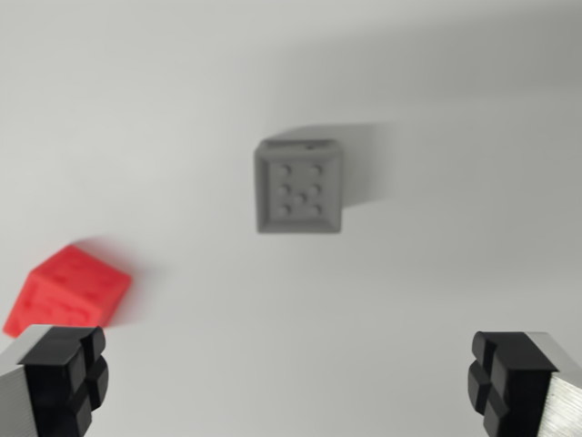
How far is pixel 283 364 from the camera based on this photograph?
386 mm

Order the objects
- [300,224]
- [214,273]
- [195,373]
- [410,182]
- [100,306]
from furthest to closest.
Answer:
1. [195,373]
2. [214,273]
3. [410,182]
4. [100,306]
5. [300,224]

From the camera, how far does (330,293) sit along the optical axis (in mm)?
366

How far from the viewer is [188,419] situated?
1.323 feet

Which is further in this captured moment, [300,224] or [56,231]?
[56,231]

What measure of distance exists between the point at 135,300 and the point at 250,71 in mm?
200

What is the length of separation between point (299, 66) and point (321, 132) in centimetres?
4.7

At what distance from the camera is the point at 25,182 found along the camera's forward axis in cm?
34.3

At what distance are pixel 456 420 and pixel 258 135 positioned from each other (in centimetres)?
29.4

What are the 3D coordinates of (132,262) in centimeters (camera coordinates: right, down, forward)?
(-12.9, 3.3, 36.1)

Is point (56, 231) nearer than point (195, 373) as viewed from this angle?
Yes

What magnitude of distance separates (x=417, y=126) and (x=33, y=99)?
10.69 inches

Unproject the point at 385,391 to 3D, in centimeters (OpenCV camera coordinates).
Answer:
(7.4, 14.5, 39.3)

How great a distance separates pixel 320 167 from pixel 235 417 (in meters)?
0.245

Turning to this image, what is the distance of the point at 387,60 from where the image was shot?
12.40 inches

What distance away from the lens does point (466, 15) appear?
30.7cm

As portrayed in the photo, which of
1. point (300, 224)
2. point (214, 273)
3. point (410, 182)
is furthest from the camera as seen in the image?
point (214, 273)

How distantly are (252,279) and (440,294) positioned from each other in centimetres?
14.9

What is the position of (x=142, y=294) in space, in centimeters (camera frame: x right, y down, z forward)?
(-12.4, 5.9, 36.9)

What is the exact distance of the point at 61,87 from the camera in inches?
12.73

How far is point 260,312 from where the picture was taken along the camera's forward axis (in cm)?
37.2

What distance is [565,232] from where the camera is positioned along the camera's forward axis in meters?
0.350
